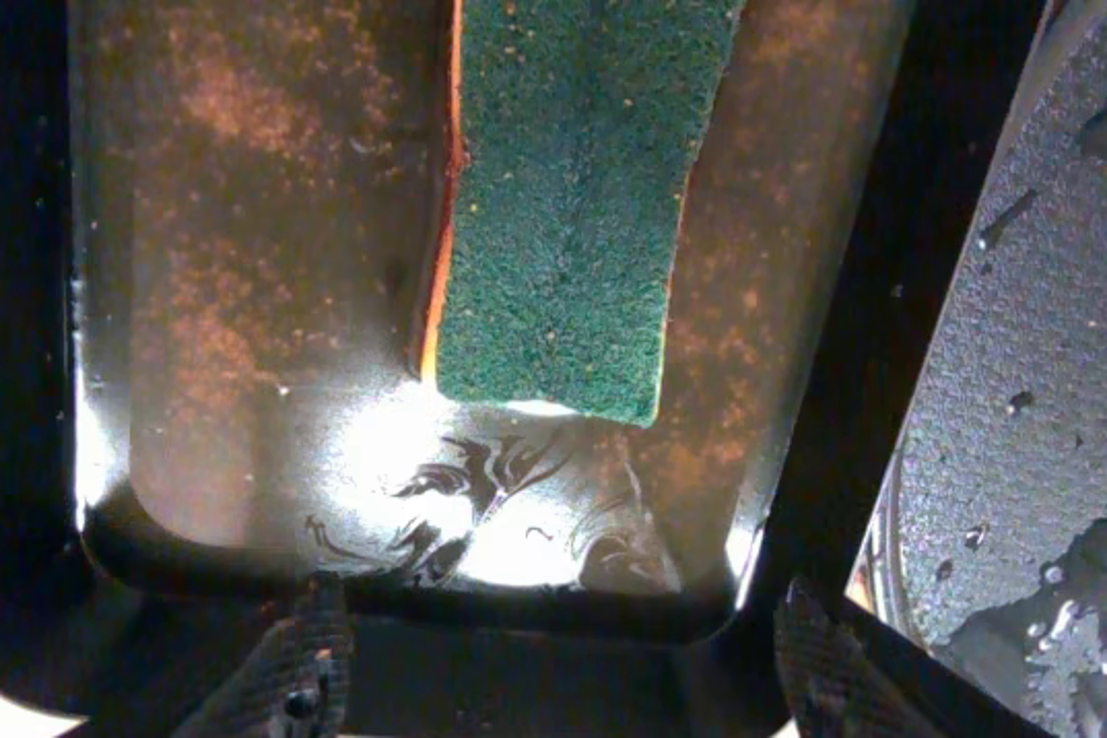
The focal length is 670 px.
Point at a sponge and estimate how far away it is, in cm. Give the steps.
Pixel: (584, 75)
Opposite edges: (449, 180), (682, 212)
Span in the image = √((682 - 449)² + (212 - 180)²) = 235 px
True span ≈ 4.5 cm
Distance from the camera = focal length · true span / span in the image = 670 · 4.5 / 235 = 12.8 cm
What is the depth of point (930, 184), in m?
0.137
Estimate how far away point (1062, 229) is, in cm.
16.8
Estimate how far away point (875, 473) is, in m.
0.145
